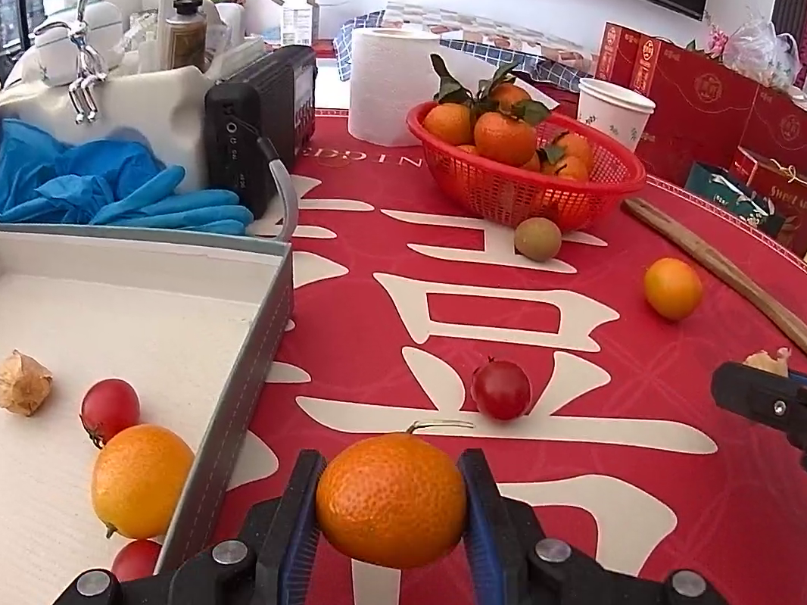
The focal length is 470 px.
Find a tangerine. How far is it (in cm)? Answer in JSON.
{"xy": [390, 497], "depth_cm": 9.4}
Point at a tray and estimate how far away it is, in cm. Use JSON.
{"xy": [183, 316], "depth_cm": 20.4}
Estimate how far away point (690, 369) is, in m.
0.210
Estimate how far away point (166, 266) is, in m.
0.206
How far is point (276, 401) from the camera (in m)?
0.180
